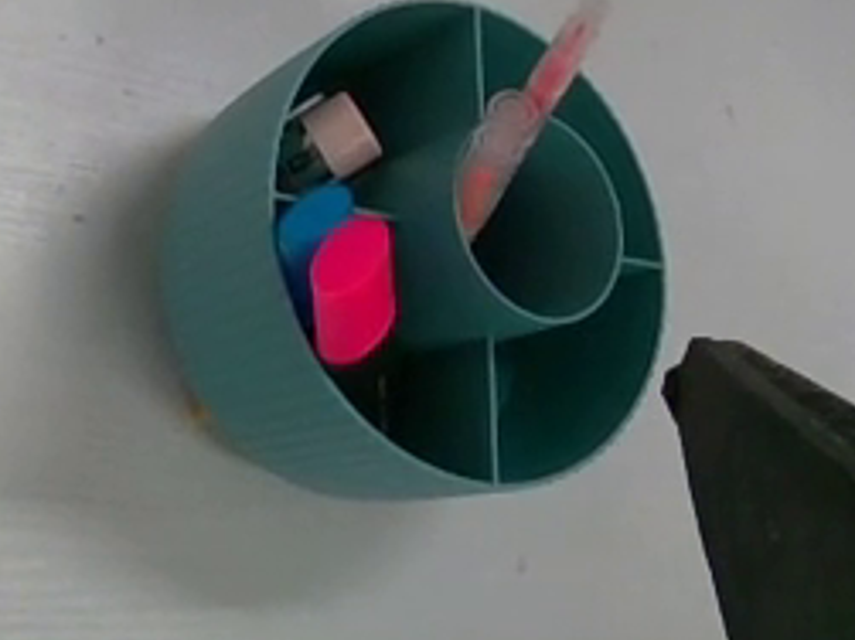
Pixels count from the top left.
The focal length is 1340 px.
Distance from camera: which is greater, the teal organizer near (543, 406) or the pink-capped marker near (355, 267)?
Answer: teal organizer
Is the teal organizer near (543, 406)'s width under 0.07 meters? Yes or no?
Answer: No.
